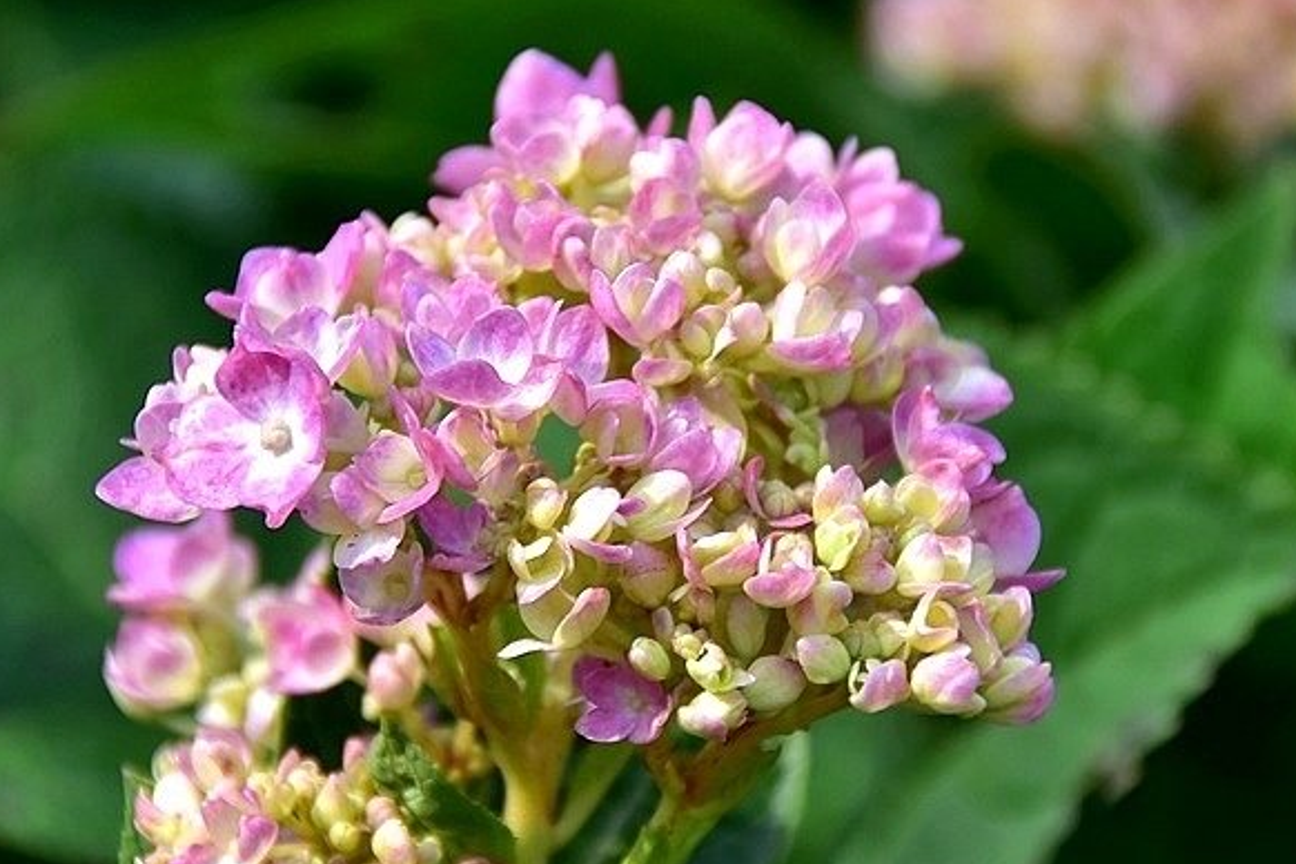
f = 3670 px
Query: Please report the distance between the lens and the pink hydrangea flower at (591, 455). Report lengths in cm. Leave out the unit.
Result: 33.2
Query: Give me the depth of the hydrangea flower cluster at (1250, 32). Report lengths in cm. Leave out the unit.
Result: 53.4
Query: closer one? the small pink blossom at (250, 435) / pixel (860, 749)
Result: small pink blossom at (250, 435)
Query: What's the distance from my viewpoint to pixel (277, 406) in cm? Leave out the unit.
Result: 32.7
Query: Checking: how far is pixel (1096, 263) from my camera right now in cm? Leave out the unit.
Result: 54.2
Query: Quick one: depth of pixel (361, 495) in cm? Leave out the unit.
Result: 32.5
